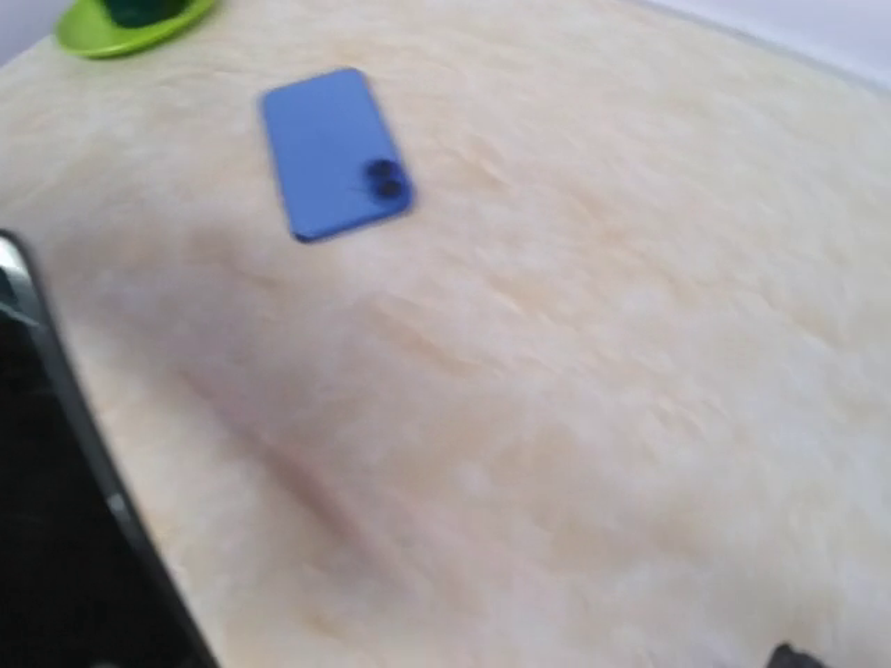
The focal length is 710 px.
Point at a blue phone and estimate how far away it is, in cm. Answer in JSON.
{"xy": [344, 181], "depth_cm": 39.4}
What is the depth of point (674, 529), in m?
0.268
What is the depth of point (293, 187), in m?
0.397
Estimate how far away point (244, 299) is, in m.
0.361
